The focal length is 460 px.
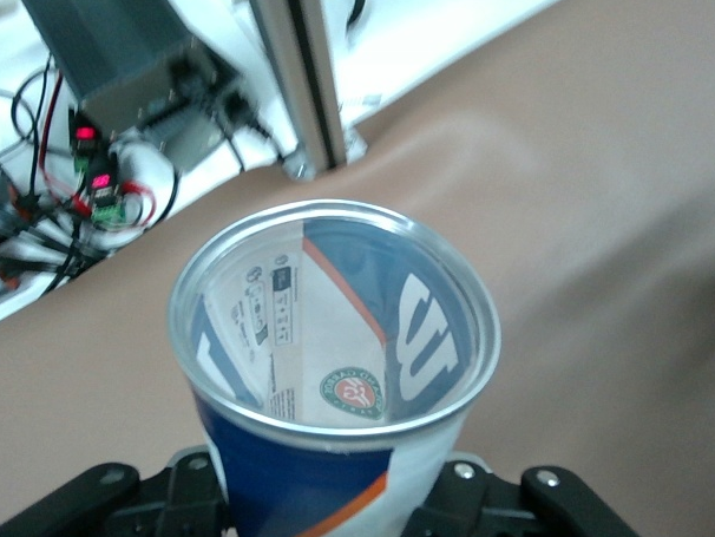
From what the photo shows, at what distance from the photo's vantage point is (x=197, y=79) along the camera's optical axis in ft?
1.410

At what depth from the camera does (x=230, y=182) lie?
18.49 inches

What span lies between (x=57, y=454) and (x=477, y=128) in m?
0.508

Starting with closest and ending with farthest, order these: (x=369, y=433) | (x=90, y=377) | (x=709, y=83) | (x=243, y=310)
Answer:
(x=369, y=433), (x=243, y=310), (x=90, y=377), (x=709, y=83)

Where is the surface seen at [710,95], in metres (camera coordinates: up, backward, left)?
(0.178, -0.468, -0.362)

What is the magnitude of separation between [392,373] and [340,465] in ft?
0.214

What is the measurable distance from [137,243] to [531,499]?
455 millimetres

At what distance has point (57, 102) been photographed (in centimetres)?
53.2

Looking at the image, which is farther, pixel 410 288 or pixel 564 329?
pixel 564 329

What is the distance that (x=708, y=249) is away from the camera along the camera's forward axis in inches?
16.52

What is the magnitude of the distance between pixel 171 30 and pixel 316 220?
14.56 inches

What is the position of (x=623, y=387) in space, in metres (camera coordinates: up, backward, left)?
(-0.101, -0.383, -0.225)

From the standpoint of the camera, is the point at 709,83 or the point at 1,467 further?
the point at 709,83

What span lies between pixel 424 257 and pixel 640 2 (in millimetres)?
557

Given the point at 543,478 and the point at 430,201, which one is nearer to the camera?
the point at 543,478

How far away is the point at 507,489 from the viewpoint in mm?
108

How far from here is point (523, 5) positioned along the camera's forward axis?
534 millimetres

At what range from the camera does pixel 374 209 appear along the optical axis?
0.141 meters

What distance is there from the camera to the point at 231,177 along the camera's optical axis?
47.0 centimetres

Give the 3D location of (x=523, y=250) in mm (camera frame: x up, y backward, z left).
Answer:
(17, -427, -155)

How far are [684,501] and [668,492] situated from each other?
0.012m

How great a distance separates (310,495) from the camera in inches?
3.63

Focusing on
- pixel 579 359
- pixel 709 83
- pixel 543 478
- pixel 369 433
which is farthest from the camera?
pixel 709 83
